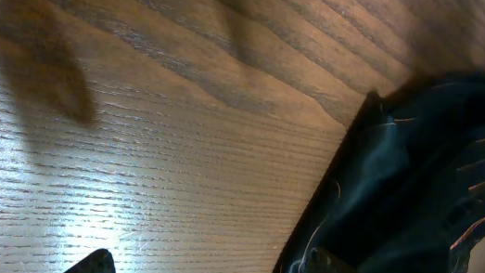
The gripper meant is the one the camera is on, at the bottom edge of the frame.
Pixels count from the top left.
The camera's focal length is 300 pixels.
lateral correction for the fabric at [405, 207] = right
the fabric at [405, 207] axial distance ahead of gripper = 4.0 inches
